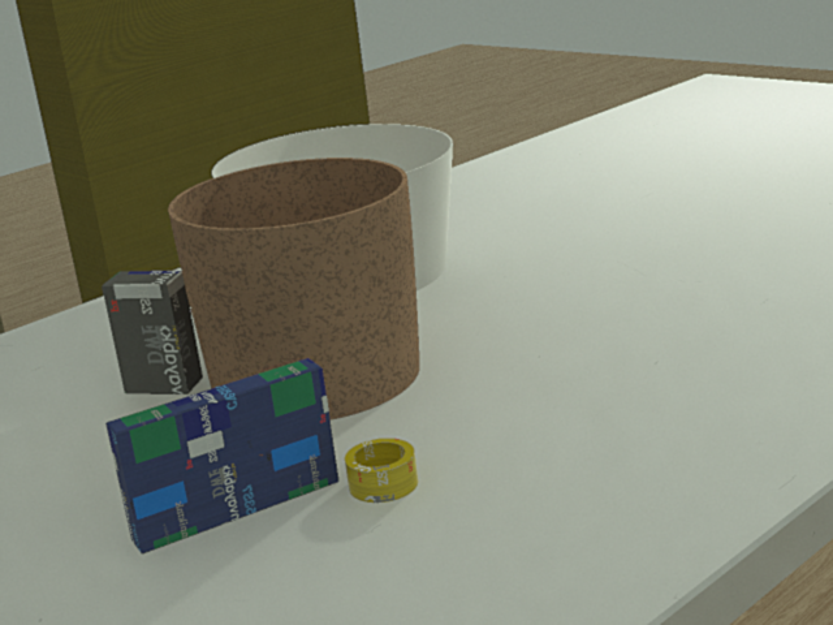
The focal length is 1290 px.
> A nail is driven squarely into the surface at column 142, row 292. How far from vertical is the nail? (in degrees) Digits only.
89
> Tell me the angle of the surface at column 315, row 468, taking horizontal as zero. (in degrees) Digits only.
90
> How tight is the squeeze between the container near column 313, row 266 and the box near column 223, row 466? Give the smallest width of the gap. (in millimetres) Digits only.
52
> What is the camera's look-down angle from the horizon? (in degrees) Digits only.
22
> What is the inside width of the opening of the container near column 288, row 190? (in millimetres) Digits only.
124
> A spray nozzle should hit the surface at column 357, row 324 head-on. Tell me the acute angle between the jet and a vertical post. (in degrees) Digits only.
87
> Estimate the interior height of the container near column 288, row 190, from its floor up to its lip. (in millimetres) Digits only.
107
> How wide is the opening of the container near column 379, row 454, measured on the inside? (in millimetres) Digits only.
24
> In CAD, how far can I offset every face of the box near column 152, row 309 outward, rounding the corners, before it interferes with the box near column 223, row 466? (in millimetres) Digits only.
135
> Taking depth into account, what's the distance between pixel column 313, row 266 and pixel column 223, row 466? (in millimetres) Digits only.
117
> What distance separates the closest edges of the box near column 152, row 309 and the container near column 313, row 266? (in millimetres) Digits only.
6
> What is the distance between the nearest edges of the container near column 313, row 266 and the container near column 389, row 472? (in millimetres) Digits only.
63
